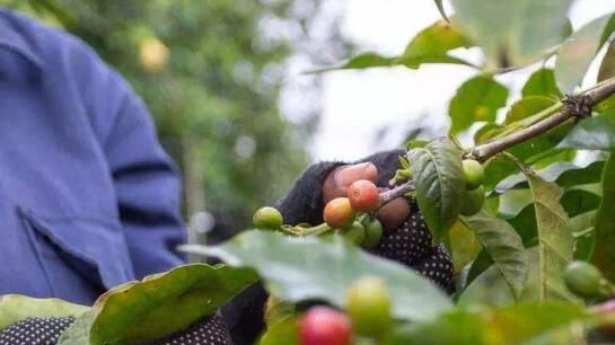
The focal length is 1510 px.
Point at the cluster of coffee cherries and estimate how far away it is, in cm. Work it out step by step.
Pixel: (337, 217)
Endpoints: (254, 223), (374, 213)
Size in pixels = √((374 - 254)² + (223 - 213)²) = 120 px
True size ≈ 4.9 cm
Distance from the camera = focal length × true size / size in pixels = 1510 × 4.9 / 120 = 61.7 cm
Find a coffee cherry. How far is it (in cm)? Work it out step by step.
Pixel: (369, 307)
Endpoints: (365, 277), (375, 337)
Size in pixels = √((375 - 365)² + (337 - 277)²) = 61 px
True size ≈ 1.7 cm
Distance from the camera = focal length × true size / size in pixels = 1510 × 1.7 / 61 = 42.1 cm
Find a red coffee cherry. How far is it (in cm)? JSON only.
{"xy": [325, 333], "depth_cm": 41.5}
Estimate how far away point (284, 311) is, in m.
0.611
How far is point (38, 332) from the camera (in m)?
0.704
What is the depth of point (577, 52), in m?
0.718
